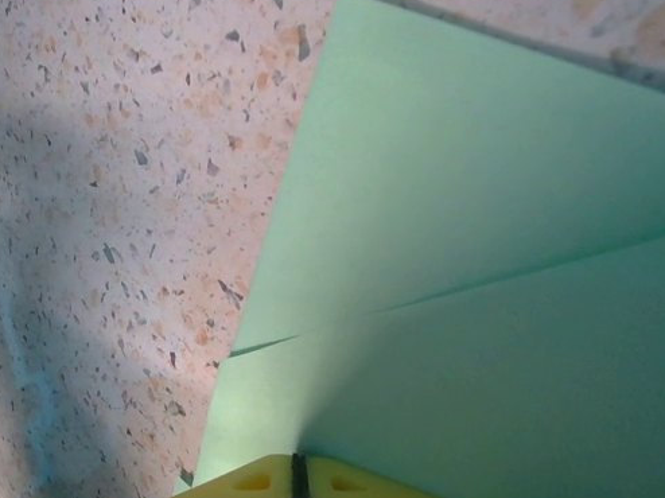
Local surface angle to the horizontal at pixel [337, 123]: 3°
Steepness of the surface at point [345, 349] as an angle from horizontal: 1°
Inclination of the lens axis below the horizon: 53°
